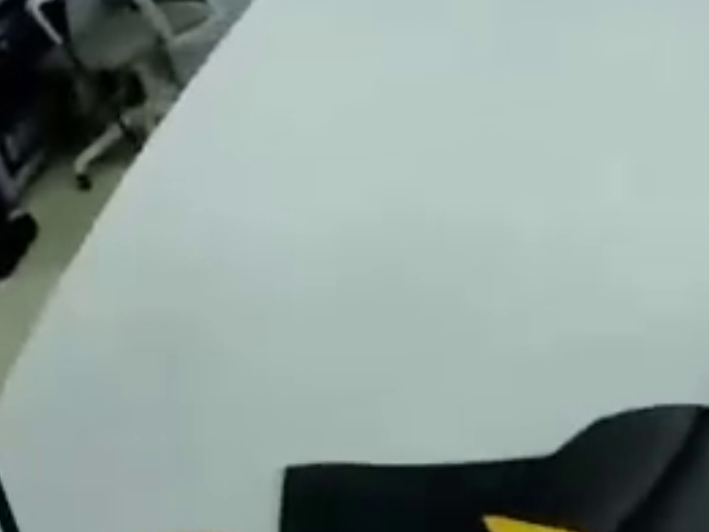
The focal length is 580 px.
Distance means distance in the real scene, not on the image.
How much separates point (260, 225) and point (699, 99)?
0.31 metres

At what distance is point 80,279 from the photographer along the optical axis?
26.4cm

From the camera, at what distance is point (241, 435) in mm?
190

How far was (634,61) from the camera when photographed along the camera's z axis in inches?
15.47

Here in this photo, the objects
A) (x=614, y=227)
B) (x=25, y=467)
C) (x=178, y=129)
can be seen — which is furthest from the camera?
(x=178, y=129)

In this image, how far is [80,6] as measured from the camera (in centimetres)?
170.0

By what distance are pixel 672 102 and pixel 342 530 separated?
1.121ft

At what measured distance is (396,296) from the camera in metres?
0.23

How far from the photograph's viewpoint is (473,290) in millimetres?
230

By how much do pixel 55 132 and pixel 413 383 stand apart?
2.17 metres

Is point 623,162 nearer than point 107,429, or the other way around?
point 107,429

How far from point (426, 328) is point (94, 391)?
0.440 ft

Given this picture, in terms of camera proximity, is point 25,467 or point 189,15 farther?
point 189,15

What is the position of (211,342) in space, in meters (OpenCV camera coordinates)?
(-0.057, 0.030, 0.225)

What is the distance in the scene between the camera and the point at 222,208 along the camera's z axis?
0.29m

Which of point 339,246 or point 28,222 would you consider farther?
point 28,222

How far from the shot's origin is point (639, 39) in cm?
42.9

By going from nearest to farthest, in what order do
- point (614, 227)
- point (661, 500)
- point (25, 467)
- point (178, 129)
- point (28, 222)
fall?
point (661, 500) < point (25, 467) < point (614, 227) < point (178, 129) < point (28, 222)

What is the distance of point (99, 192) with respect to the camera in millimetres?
1809

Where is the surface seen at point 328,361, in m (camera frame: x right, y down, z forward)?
(-0.010, 0.035, 0.211)

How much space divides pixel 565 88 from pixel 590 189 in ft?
0.40

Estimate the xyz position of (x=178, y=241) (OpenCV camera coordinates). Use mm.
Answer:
(-87, -12, 278)

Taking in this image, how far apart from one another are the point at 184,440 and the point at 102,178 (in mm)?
1907
